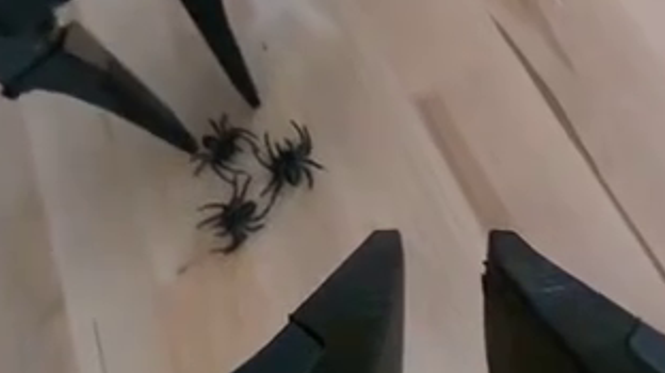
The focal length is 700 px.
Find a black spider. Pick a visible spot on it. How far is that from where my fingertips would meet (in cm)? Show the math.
Where the fingertips would meet: at (457, 272), depth ≈ 10.9 cm
Black spider: at (231, 137), depth ≈ 30.2 cm
Forward = object depth - fingertip depth = 30.2 - 10.9 = 19.3 cm
Right of the fingertips ≈ -7.9 cm
Down from the fingertips ≈ -2.6 cm
Distance = sqrt(forward^2 + right^2 + down^2) = sqrt(19.3^2 + (-7.9)^2 + (-2.6)^2) = 21.0 cm
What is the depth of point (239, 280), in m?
0.277
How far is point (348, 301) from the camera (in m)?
0.080
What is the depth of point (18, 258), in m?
0.322
